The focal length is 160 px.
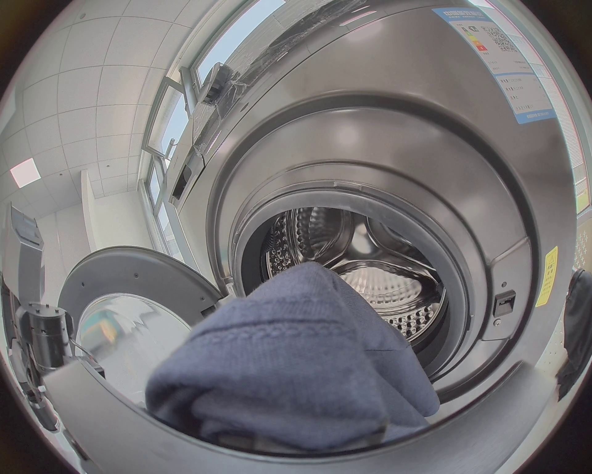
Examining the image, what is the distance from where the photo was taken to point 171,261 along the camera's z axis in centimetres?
24.3

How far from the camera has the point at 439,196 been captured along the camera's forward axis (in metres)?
0.086

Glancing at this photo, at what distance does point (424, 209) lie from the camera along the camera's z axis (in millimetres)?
95

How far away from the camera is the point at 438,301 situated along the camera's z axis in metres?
0.311

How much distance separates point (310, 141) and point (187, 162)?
21.3 centimetres

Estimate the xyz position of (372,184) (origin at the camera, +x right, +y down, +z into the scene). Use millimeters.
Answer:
(57, -39, 110)

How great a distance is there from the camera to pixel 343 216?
41.6 centimetres

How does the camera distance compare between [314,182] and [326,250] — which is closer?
[314,182]

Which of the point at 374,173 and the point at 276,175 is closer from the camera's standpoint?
the point at 374,173

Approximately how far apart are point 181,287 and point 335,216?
394mm

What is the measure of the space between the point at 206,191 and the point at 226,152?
78 millimetres

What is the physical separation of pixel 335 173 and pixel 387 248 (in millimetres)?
333

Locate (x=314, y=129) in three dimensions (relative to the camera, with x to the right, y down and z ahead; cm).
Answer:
(1.5, -8.9, 11.6)

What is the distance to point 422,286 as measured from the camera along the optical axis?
35.3 cm

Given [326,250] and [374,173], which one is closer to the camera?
[374,173]

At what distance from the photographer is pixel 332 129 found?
4.31 inches

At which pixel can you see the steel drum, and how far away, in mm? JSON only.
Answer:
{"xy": [370, 265], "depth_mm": 420}

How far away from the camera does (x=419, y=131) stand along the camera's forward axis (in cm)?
7.7
